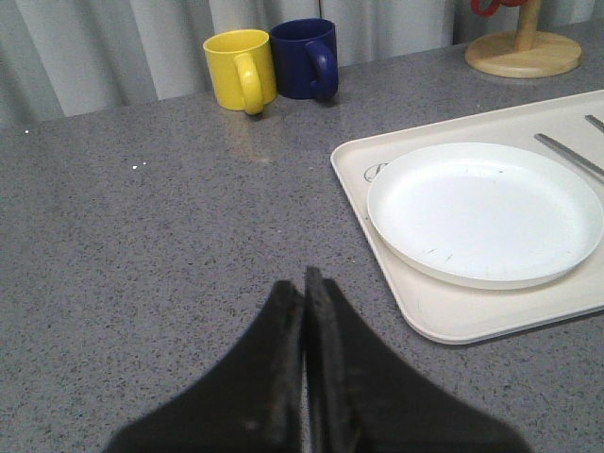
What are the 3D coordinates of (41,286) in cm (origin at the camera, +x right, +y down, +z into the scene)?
(-22.4, 6.9, 40.1)

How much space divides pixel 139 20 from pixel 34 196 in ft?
0.889

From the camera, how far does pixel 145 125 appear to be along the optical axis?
62.4cm

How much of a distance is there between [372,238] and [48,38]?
0.513 m

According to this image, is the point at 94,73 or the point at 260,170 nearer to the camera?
the point at 260,170

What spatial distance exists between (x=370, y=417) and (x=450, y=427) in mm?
10

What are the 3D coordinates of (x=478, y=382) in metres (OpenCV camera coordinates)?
(0.109, 0.110, 0.289)

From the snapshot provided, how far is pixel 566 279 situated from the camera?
0.344 meters

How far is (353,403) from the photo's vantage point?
2.62 inches

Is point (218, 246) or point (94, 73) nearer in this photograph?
point (218, 246)

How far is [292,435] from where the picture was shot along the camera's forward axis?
65 millimetres

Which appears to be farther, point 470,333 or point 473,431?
point 470,333

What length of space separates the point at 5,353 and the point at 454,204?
0.384m

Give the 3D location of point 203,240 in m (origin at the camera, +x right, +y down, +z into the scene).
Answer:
(-0.091, 0.032, 0.425)

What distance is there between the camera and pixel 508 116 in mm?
530

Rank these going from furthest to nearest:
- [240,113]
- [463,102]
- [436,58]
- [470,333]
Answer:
[436,58]
[240,113]
[463,102]
[470,333]

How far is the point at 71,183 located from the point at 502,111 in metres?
0.496

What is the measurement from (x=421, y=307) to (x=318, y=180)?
18.8cm

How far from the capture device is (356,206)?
424 millimetres

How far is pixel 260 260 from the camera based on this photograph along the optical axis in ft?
1.297

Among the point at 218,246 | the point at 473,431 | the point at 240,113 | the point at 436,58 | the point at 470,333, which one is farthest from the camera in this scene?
the point at 436,58

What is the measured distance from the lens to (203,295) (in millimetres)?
371

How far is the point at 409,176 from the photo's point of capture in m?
0.458
